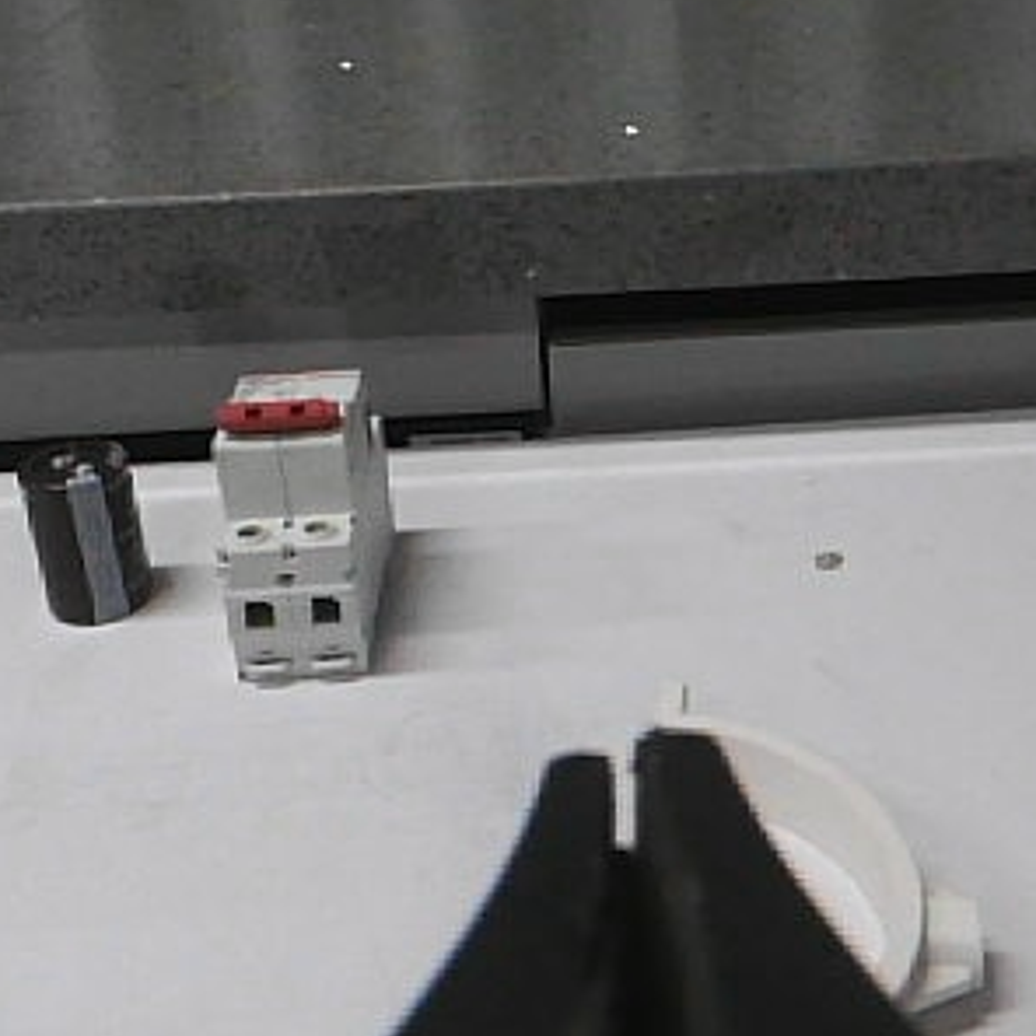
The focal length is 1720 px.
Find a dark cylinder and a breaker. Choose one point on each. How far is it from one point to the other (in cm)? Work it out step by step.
Dark cylinder: at (78, 491), depth ~ 47.2 cm
Breaker: at (302, 551), depth ~ 44.5 cm
Difference in the image plane ~ 6.8 cm
Depth difference = 47.2 - 44.5 = 2.7 cm
Distance = sqrt(difference in the image plane**2 + depth difference**2) = sqrt(6.8**2 + 2.7**2) = 7.3 cm
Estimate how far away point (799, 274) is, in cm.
54.6
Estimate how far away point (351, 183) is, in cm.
53.9
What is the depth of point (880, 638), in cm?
46.5
